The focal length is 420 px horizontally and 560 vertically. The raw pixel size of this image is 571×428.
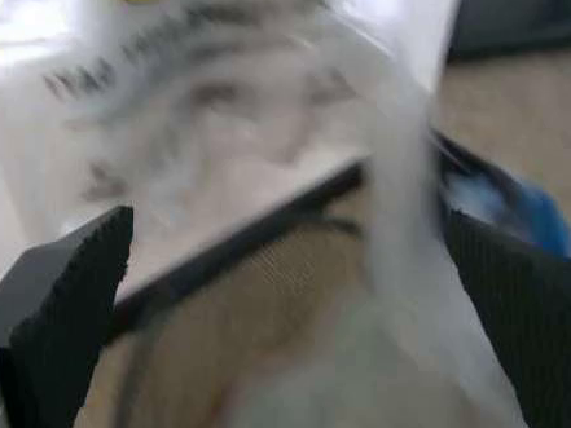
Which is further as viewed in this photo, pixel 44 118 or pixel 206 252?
pixel 206 252

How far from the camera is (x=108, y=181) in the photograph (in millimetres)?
341

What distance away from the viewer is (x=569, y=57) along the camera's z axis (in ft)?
3.47

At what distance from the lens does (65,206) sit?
1.085 ft

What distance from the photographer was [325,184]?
0.69 meters

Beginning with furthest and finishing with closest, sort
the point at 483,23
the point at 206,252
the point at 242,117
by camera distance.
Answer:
the point at 483,23, the point at 206,252, the point at 242,117

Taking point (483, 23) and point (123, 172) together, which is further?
point (483, 23)

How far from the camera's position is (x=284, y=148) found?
0.44m

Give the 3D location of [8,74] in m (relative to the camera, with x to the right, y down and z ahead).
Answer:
(-0.193, -0.074, 0.279)

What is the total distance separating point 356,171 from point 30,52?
537 mm

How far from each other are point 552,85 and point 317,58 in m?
0.81

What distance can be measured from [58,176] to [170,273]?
0.25 m

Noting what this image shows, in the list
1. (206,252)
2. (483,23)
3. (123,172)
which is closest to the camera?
(123,172)

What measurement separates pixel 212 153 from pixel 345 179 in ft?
1.01

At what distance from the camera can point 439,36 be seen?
70.6 centimetres

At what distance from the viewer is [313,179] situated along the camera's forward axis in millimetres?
664

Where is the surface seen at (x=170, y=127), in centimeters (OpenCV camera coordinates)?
(-11.1, -6.3, 39.8)

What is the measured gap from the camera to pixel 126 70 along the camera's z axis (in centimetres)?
32.5

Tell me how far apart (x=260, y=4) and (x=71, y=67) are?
16.9 cm

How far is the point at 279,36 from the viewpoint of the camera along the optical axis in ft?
1.28

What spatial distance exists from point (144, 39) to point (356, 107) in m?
0.20

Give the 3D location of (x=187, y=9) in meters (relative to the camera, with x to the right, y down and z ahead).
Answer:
(-0.090, -0.140, 0.379)
